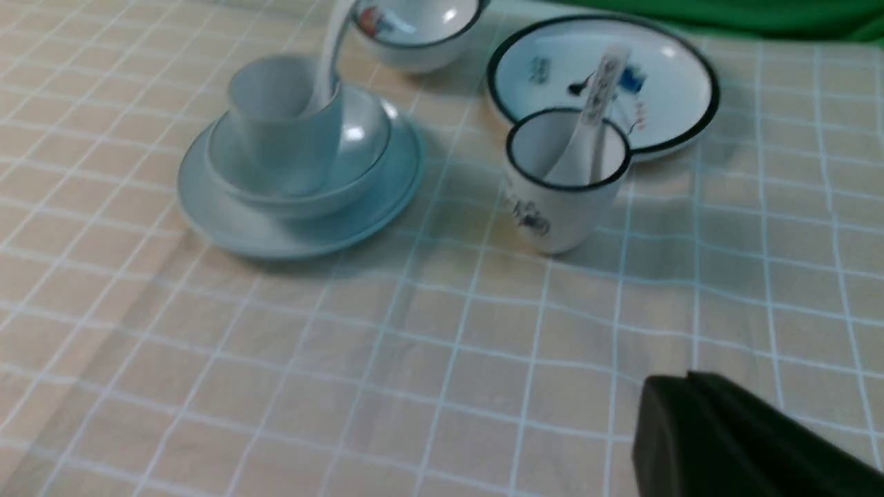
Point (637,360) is 0.0 inches above the table.
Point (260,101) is 3.0 inches above the table.
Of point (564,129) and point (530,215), point (564,129) is higher.
